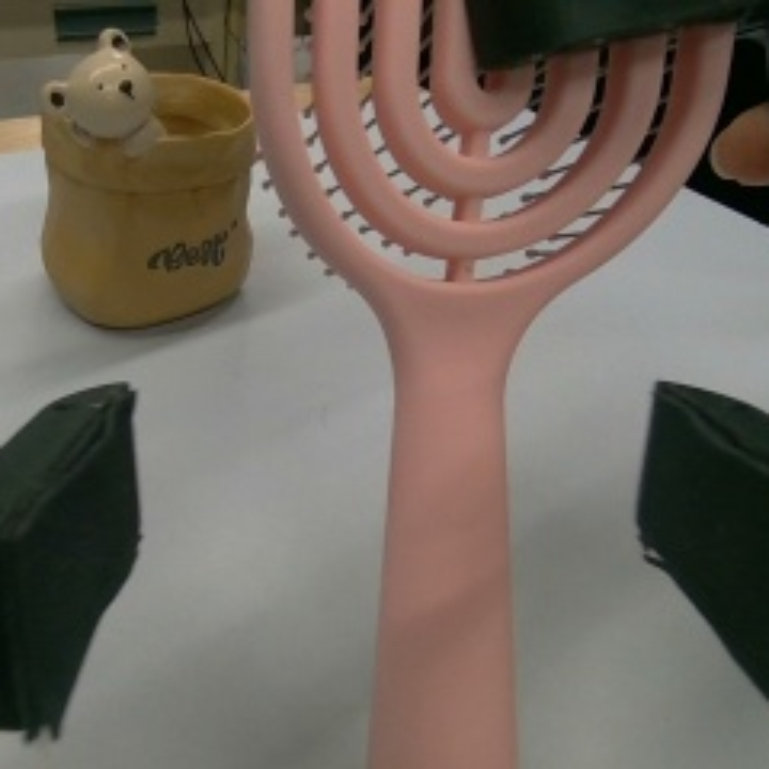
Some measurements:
What depth would a depth sensor at the camera report for the brush handle seen at 446,543? (in cm) Leave out the unit.
Answer: 11.0
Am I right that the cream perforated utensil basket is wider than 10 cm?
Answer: Cream perforated utensil basket not found
Where in the image do you see a pot, and how far from the camera (in cm)?
Answer: 152,206, 24.5 cm
